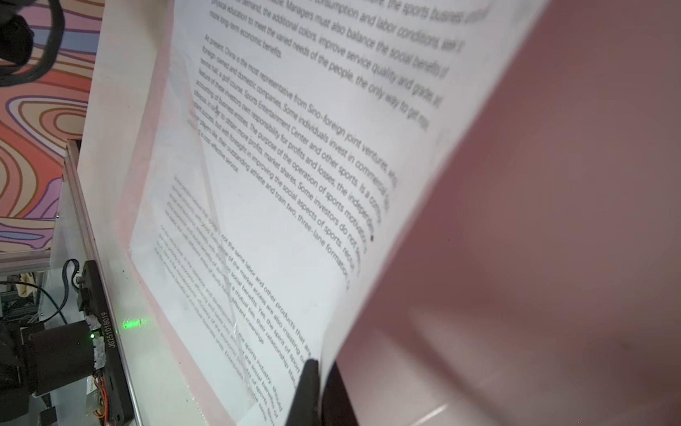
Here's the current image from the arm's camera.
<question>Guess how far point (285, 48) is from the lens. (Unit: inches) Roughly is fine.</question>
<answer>5 in</answer>
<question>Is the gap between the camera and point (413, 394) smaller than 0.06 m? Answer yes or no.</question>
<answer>no</answer>
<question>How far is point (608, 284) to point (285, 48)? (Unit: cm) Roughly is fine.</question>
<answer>13 cm</answer>
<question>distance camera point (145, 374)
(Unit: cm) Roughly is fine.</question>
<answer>26 cm</answer>
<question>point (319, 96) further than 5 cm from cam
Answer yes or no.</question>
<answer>yes</answer>
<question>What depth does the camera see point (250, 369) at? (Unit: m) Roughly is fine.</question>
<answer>0.15 m</answer>
